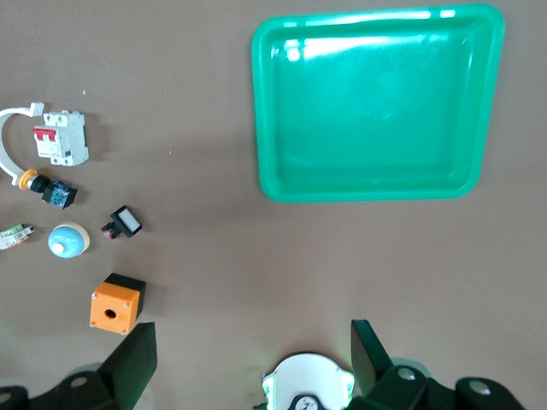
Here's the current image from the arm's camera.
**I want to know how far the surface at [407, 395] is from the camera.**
3.7 in.

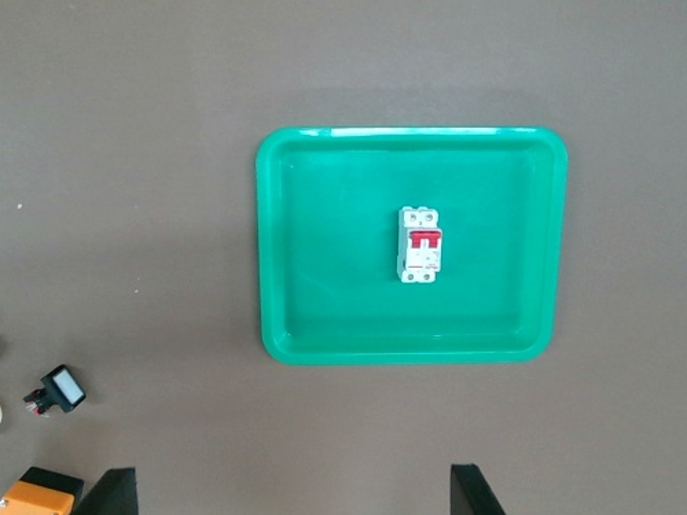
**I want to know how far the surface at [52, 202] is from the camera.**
23.1 in.

